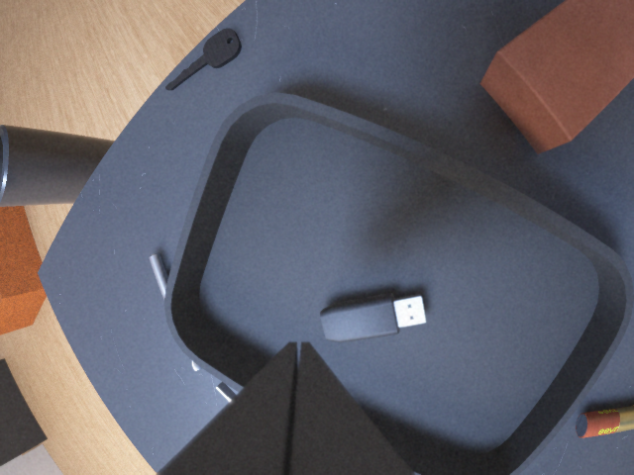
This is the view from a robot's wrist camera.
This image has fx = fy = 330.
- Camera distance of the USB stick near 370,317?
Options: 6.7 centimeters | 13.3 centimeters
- 13.3 centimeters
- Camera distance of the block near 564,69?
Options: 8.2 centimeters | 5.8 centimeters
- 8.2 centimeters
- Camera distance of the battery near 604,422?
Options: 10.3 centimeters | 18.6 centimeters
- 10.3 centimeters
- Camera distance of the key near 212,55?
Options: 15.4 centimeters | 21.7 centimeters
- 15.4 centimeters
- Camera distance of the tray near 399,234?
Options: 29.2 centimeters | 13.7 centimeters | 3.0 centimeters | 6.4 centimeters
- 13.7 centimeters
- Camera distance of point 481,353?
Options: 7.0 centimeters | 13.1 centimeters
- 13.1 centimeters
